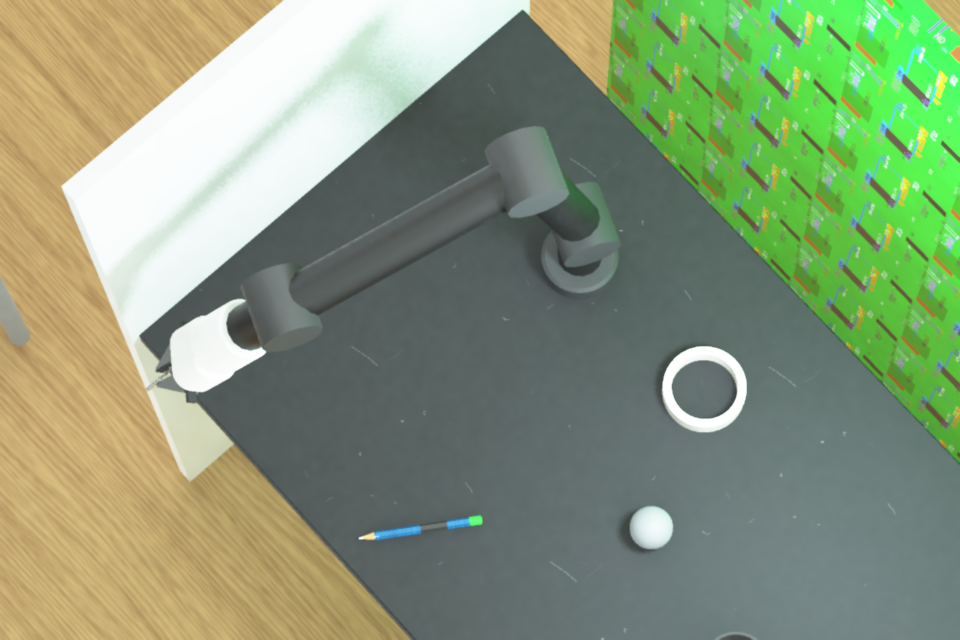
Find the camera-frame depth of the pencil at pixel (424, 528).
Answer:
Measured from the camera, the pencil at pixel (424, 528) is 3.91 meters away.
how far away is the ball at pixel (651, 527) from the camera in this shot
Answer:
The estimated depth of the ball at pixel (651, 527) from the camera is 3.87 meters.
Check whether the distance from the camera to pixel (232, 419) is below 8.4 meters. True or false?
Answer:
true
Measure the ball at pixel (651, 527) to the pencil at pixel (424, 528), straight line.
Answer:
The estimated distance from the pencil at pixel (424, 528) to the ball at pixel (651, 527) is 0.25 meters.
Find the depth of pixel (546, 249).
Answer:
From where the picture was taken, pixel (546, 249) is about 3.97 meters away.
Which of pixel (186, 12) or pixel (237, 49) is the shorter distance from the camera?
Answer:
Checking pixel (186, 12) against pixel (237, 49), the one with less depth is pixel (237, 49).
